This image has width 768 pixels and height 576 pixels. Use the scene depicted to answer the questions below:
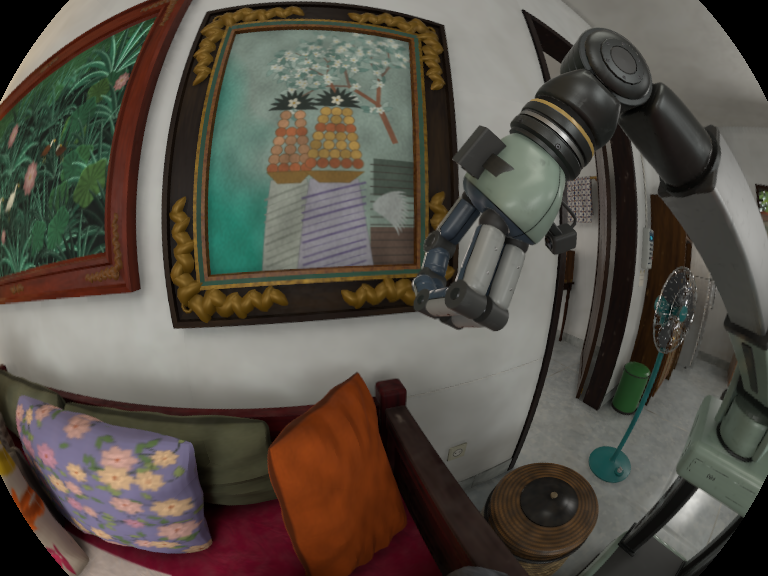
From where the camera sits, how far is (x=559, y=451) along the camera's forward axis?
111.2 cm

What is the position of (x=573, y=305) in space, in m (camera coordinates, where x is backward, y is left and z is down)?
(-2.586, -2.348, 0.217)

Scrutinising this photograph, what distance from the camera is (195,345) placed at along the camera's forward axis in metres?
0.537

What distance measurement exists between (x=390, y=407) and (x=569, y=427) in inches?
63.39

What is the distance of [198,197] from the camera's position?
450 mm

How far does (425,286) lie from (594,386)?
2.183 metres

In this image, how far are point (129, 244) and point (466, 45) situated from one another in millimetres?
1186

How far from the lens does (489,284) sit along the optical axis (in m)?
0.147

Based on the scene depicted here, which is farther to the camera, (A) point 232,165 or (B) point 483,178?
(A) point 232,165

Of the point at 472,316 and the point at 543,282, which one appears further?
the point at 543,282

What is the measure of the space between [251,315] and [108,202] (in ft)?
1.700

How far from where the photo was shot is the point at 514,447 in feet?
3.420

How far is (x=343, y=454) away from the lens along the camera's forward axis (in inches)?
14.59

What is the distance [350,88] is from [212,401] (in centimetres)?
92.6

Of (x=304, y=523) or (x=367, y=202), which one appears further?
(x=367, y=202)

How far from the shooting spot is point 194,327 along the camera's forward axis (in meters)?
0.494

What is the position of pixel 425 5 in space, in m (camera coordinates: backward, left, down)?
(-0.503, -0.147, -1.000)

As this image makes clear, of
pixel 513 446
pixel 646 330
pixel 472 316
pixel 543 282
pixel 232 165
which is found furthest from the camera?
pixel 646 330

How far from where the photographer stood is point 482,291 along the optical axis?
0.134m

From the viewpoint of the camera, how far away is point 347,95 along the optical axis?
1.686 ft

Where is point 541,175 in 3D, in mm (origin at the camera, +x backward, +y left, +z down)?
(-118, -90, -64)

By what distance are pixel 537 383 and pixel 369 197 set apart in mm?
1037

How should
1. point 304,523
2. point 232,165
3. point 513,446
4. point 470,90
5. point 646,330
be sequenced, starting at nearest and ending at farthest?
point 304,523 < point 232,165 < point 470,90 < point 513,446 < point 646,330
